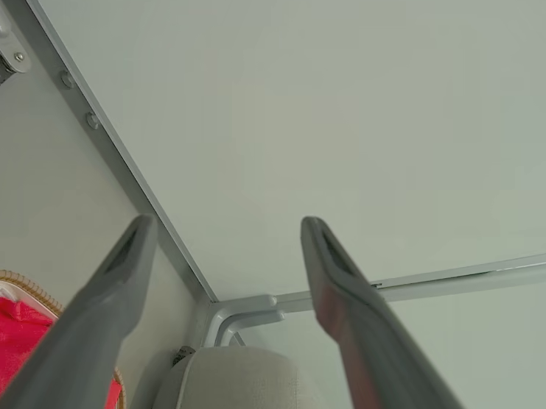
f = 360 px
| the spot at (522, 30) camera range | 55.2 centimeters. |
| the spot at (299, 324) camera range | 100.9 centimeters. |
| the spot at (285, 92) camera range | 63.1 centimeters. |
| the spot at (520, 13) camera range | 53.8 centimeters. |
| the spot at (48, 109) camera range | 62.1 centimeters. |
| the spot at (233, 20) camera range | 56.6 centimeters. |
